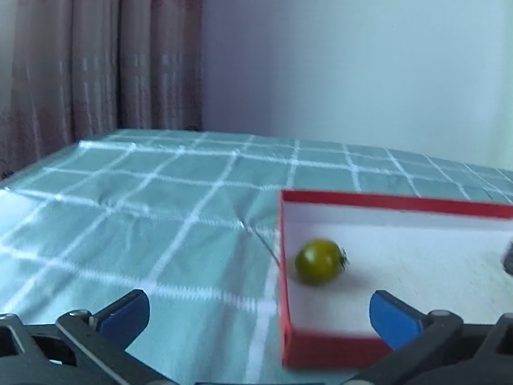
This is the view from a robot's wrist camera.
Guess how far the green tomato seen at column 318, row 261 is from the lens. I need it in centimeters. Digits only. 23.1
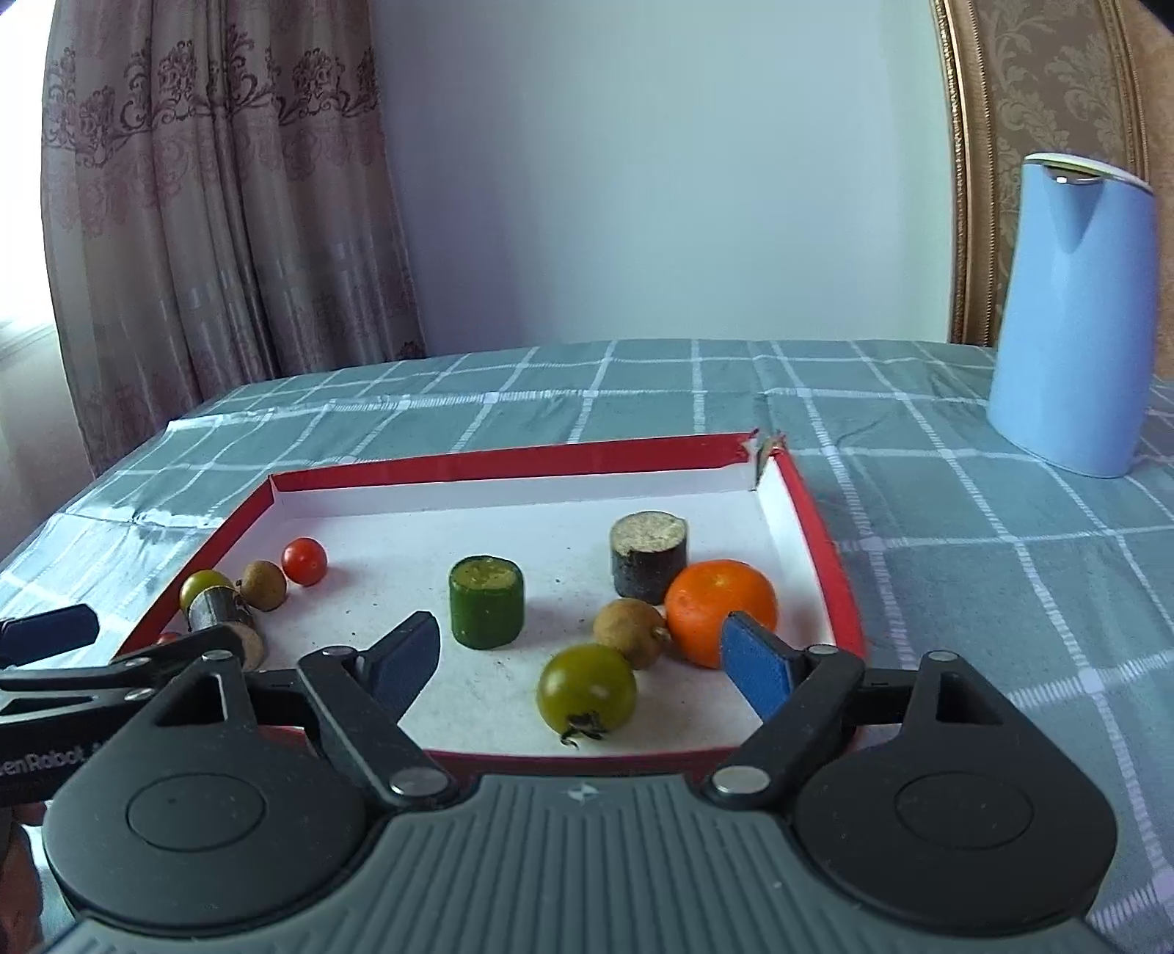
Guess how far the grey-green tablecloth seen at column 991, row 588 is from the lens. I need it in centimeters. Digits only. 20.7
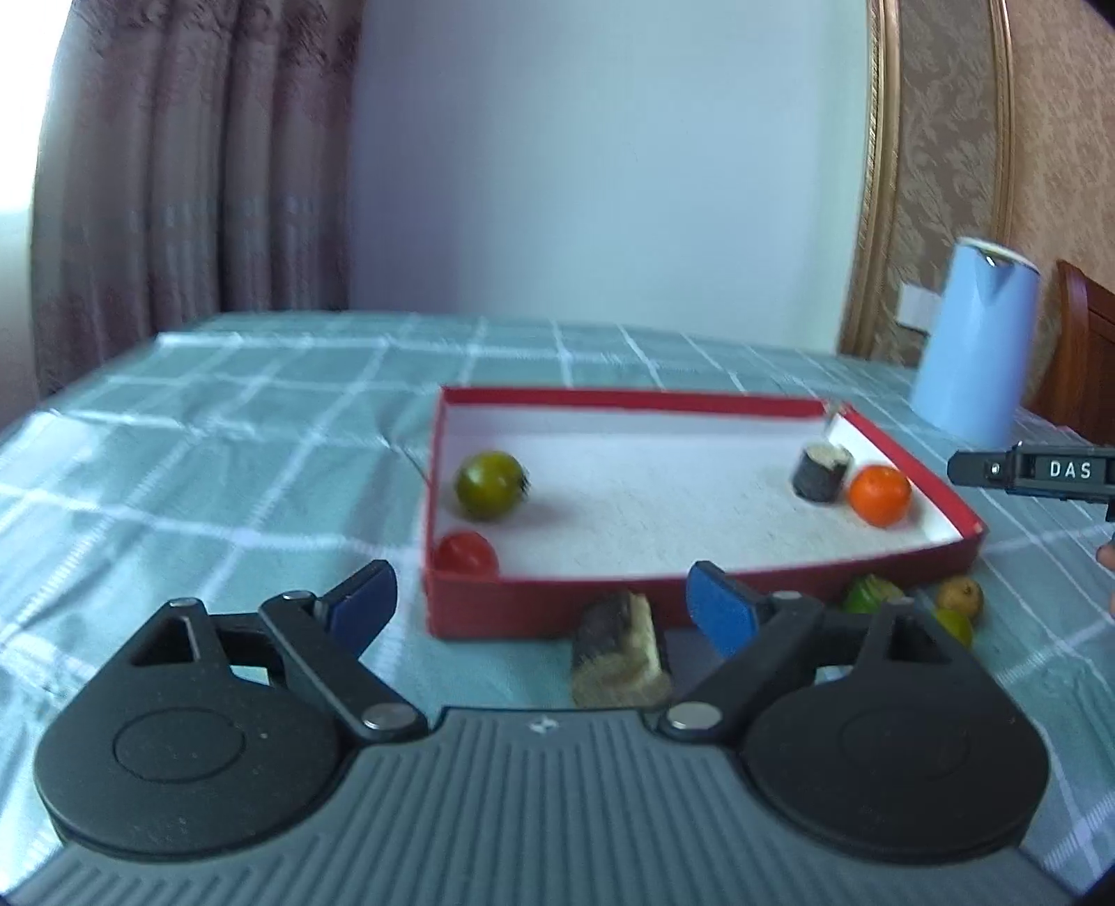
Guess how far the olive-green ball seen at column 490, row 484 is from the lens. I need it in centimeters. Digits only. 24.5
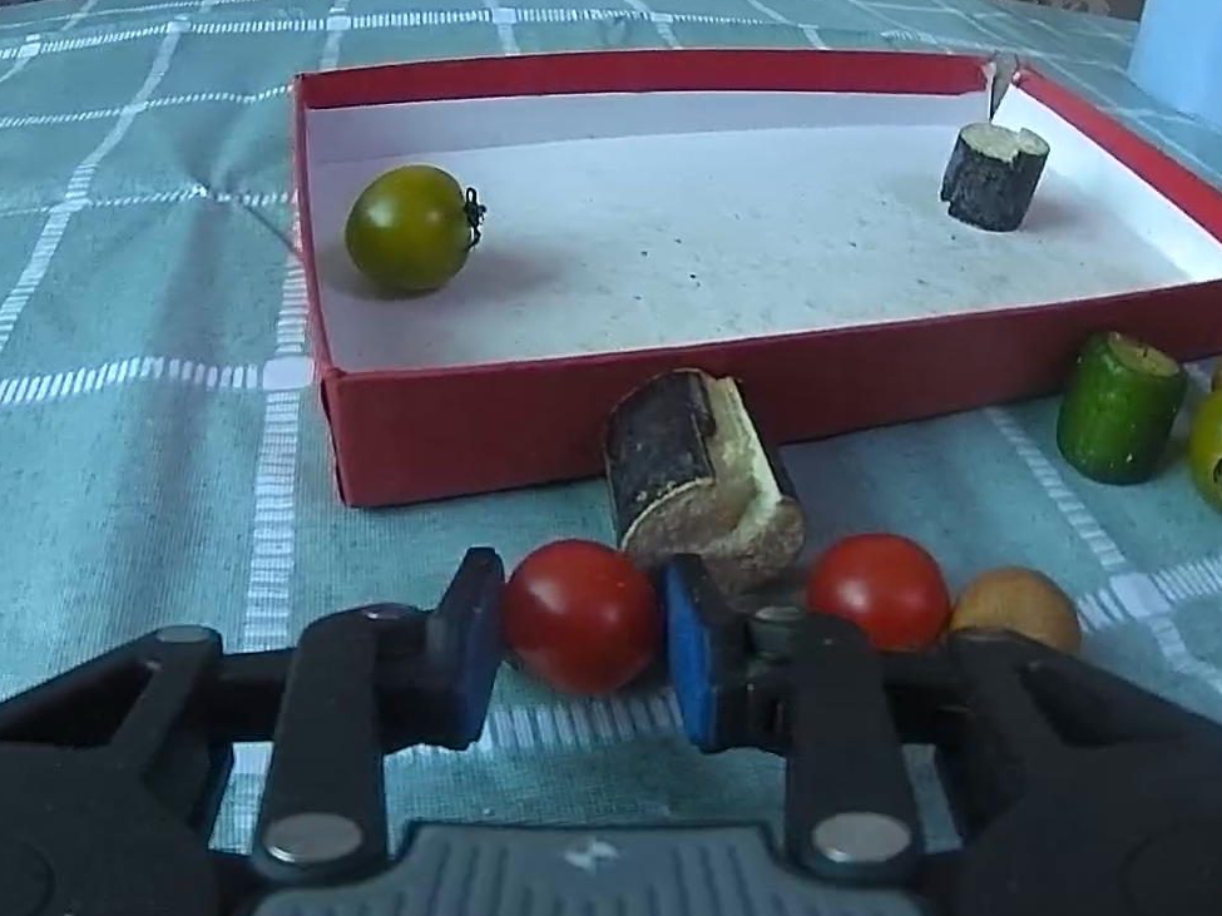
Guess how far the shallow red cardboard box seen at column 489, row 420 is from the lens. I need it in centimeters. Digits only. 17.8
